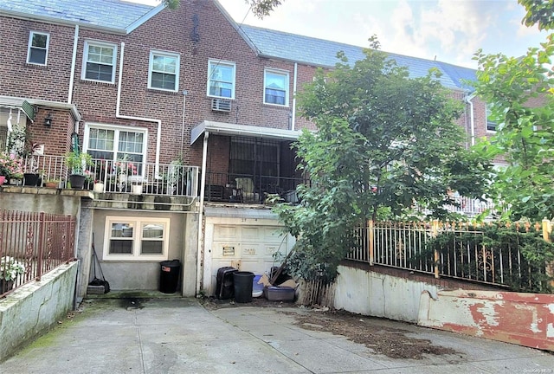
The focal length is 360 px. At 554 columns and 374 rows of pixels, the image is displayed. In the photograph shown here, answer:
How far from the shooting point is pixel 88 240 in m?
9.32

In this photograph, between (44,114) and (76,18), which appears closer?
(44,114)

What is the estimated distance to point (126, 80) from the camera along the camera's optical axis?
39.3 ft

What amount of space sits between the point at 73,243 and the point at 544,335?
30.0 ft

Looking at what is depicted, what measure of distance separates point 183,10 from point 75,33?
3.65m

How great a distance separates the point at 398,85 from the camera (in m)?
7.17

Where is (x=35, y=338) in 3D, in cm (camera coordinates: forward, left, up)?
(495, 329, -207)

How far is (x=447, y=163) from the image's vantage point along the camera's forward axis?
7422 mm

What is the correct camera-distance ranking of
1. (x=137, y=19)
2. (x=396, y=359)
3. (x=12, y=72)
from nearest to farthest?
(x=396, y=359)
(x=12, y=72)
(x=137, y=19)

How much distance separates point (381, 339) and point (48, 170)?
9.25 meters

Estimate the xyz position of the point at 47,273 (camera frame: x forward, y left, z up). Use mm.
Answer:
(6070, 3850, -1443)

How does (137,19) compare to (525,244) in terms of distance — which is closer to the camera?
(525,244)

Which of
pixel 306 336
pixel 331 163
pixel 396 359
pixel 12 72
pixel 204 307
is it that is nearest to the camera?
pixel 396 359

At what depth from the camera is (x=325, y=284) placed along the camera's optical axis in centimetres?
935

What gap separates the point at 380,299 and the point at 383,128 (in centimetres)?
355

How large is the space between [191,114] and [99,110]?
2894 mm

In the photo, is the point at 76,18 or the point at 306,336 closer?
the point at 306,336

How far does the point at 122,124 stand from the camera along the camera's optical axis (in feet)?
38.6

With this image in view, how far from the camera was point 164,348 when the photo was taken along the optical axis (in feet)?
15.6

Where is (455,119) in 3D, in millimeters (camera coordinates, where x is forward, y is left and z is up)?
(7938, -3915, 1488)

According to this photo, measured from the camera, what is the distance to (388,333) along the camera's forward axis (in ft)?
18.3

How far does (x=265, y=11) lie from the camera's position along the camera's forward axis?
6.80 m

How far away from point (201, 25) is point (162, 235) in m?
7.61
